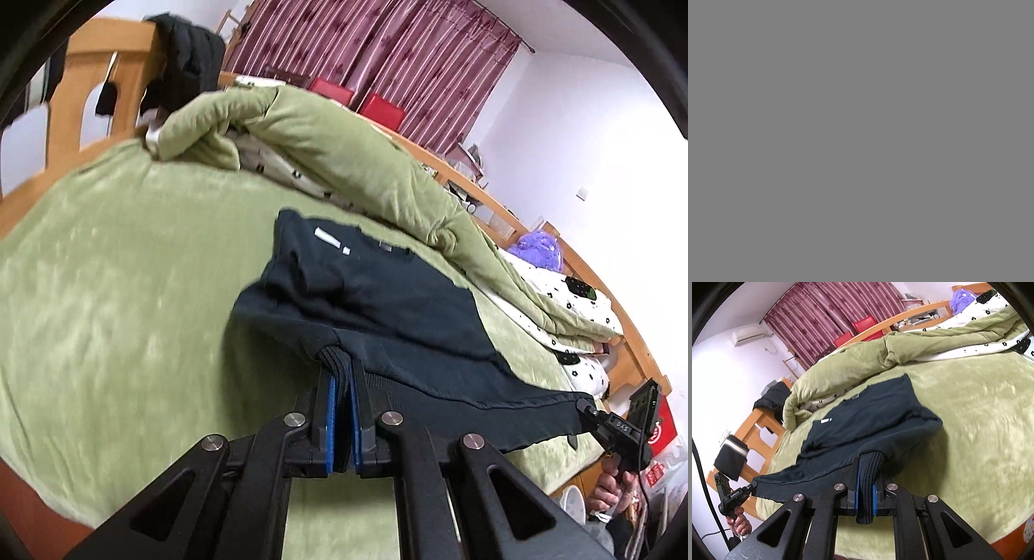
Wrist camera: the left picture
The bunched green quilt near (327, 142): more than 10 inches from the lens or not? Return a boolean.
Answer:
True
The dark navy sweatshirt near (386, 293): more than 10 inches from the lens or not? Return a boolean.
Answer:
True
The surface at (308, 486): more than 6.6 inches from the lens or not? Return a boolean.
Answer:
True
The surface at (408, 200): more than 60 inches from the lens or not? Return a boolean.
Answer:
False
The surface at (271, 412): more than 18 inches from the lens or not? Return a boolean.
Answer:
False
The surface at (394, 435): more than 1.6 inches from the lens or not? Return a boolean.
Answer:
True
